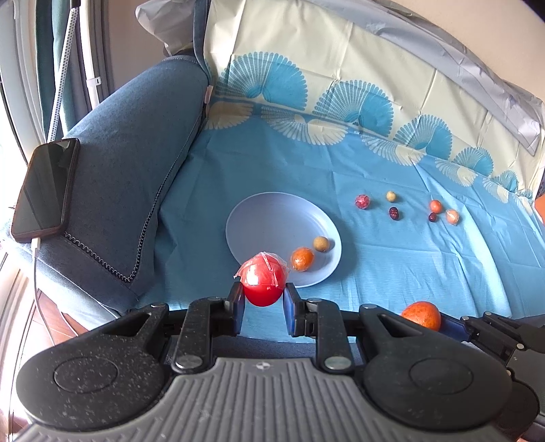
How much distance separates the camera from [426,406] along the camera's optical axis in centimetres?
3.7

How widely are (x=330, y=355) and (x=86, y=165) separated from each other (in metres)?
0.340

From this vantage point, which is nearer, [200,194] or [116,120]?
[116,120]

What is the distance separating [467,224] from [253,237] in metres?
0.621

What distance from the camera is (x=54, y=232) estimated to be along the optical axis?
0.192 meters

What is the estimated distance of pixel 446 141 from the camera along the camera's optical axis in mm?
724

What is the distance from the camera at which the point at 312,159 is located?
24.35 inches

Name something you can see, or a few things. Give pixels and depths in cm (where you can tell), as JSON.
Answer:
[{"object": "pale blue plate", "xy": [269, 221], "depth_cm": 45.6}, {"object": "small beige fruit", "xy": [321, 243], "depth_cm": 42.6}, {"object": "blue patterned cloth", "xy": [391, 258], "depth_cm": 45.7}, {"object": "dark blue armrest", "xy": [130, 177], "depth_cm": 32.0}, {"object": "black phone", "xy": [44, 190]}]

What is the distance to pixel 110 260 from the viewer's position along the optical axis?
25.8 cm

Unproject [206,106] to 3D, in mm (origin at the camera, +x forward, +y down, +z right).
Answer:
(650, -343, -167)

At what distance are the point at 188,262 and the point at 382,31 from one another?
781mm

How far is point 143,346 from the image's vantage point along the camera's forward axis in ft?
0.207

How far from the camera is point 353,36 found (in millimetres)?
543

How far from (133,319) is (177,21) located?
31.32 inches

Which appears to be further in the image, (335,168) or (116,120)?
(335,168)

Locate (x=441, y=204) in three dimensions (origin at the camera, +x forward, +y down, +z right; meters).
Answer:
(0.606, -0.067, 0.512)

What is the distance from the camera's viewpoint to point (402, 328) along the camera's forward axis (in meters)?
0.077

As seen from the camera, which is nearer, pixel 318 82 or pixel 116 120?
pixel 116 120
